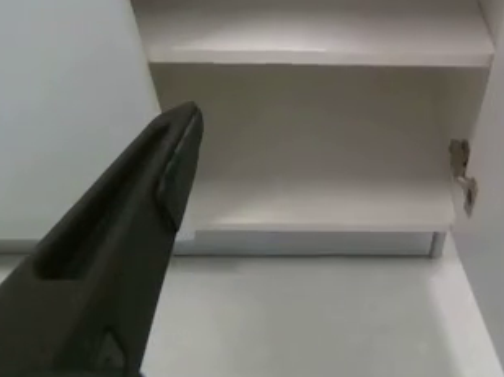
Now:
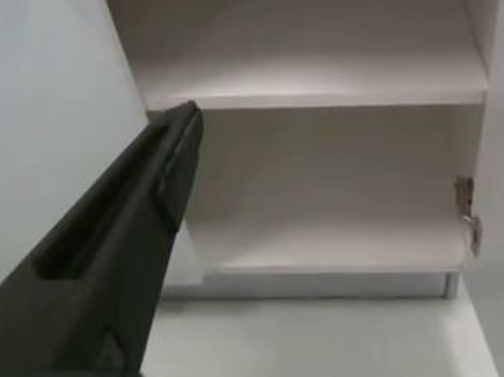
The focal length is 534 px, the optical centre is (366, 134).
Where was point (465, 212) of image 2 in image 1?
[460, 174]
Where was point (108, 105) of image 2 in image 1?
[110, 54]
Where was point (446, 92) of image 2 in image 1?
[452, 55]
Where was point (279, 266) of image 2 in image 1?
[273, 224]
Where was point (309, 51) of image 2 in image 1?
[313, 9]
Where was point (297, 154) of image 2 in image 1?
[288, 114]
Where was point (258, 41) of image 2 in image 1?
out of view
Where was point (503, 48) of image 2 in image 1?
out of view
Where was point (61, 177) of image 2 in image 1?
[54, 127]
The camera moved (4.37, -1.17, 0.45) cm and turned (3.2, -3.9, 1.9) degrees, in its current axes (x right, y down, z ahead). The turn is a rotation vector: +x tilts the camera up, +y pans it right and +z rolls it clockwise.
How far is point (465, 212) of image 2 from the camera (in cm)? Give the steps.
In image 1: (460, 174)
Lens distortion: small
Without the rotation = (460, 174) rotated by (-3.2, 3.9, -1.9) degrees = (500, 201)
Disparity in x = 500 − 465 = 35 px
Pixels from centre = 500 − 366 = 134 px
Depth = (focal length × move right − pixels from centre × move ahead) ÷ disparity = (534 × 4.37 − 134 × 0.45) ÷ 35 = (2333.58 − 60.3) ÷ 35 = 2273.28 ÷ 35 = 65.0 cm
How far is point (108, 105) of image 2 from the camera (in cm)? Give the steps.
In image 1: (110, 54)
Lens distortion: small
Without the rotation = (110, 54) rotated by (-3.2, 3.9, -1.9) degrees = (153, 94)
Disparity in x = 153 − 108 = 45 px
Pixels from centre = 153 − 366 = -213 px
Depth = (focal length × move right − pixels from centre × move ahead) ÷ disparity = (534 × 4.37 − (-213) × 0.45) ÷ 45 = (2333.58 − (-95.85)) ÷ 45 = 2429.43 ÷ 45 = 54.0 cm
